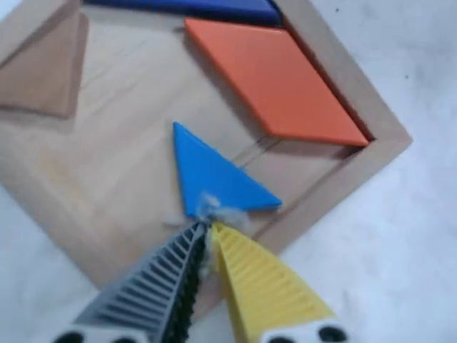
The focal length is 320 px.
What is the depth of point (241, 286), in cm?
9.2
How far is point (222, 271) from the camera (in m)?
0.106
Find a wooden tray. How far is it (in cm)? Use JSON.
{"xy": [93, 175], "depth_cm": 11.8}
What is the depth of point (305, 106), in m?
0.110
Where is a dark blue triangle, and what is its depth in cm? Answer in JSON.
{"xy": [260, 12], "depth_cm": 10.8}
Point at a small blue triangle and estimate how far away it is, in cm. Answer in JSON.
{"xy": [205, 173], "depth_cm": 11.6}
